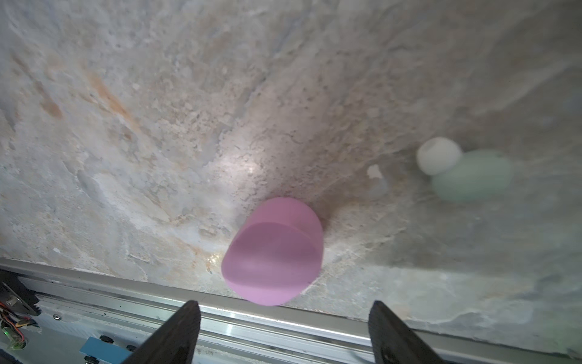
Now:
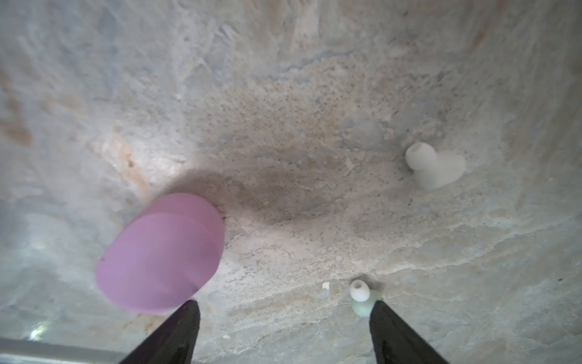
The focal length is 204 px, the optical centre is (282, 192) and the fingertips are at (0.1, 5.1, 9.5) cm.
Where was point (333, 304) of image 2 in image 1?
[404, 203]
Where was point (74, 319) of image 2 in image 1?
[162, 262]
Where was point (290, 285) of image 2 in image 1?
[318, 187]
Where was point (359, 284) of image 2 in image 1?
[432, 143]
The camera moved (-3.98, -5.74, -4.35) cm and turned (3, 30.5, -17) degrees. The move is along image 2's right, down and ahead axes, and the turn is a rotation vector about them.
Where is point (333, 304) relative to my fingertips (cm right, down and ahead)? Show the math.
In image 1: (404, 203)
Lens distortion: small, but non-square pixels can throw off triangulation
Depth ≈ 14.8 cm
Right of the camera ≈ 3.7 cm
Down from the camera ≈ 7.5 cm
Offset = (right, down, depth) - fingertips = (3.7, 7.5, 14.8) - (0.1, 5.1, 9.5) = (3.6, 2.4, 5.3) cm
If I closed now, would that point be between the fingertips? no
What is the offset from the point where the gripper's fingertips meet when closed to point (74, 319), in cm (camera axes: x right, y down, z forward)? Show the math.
In image 1: (162, 262)
Lens distortion: small
Without the rotation = (162, 262) rotated by (-3, -30.5, 17) degrees = (-135, 242)
Disparity in x = -135 - 74 = -209 px
Pixels from centre = -135 - 282 = -417 px
Depth = (focal length · move right - pixels from centre · move ahead) / disparity = (204 · (-3.98) - (-417) · (-4.35)) / (-209) = (-811.92 - 1813.95) / (-209) = -2625.87 / (-209) = 12.6 cm
Right of the camera ≈ -12.9 cm
Down from the camera ≈ 7.4 cm
Offset = (right, down, depth) - fingertips = (-12.9, 7.4, 12.6) - (0.1, 5.1, 9.5) = (-13.0, 2.3, 3.1) cm
If I closed now, would that point be between the fingertips? no
